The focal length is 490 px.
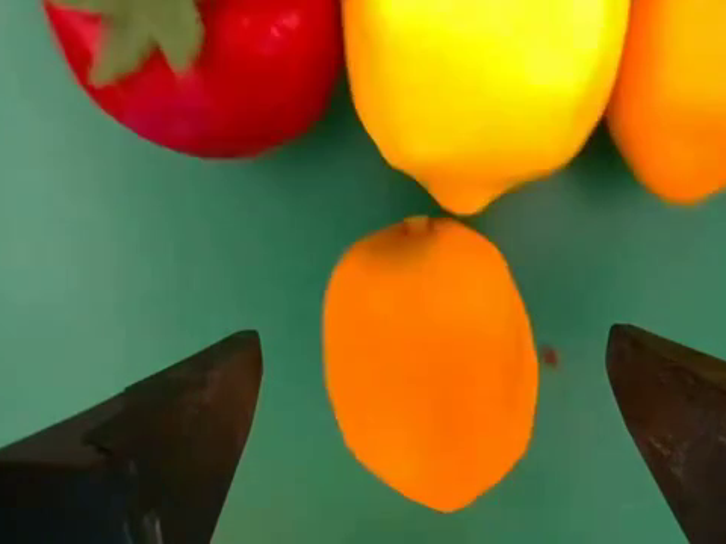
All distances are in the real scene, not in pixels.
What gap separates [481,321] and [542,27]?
0.214ft

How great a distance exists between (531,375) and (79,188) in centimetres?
17.5

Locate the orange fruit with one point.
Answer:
(428,360)

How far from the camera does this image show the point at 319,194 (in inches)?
6.89

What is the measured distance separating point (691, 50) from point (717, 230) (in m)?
0.074

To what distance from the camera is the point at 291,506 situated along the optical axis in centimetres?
19.6

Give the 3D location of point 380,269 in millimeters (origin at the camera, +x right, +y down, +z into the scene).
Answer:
(5, -1, 126)

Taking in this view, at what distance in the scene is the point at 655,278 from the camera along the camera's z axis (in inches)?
6.36

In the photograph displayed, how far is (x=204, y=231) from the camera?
0.184 metres

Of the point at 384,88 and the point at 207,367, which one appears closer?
the point at 207,367

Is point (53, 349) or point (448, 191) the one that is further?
point (53, 349)

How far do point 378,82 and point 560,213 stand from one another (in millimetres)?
86

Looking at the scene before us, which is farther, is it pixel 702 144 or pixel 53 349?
pixel 53 349

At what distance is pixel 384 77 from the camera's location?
10.7 centimetres

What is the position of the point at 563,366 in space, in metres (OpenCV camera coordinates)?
(0.071, 0.033, 0.171)

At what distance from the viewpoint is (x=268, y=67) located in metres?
0.114

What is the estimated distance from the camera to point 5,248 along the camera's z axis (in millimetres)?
199

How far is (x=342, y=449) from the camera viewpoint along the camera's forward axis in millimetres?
189
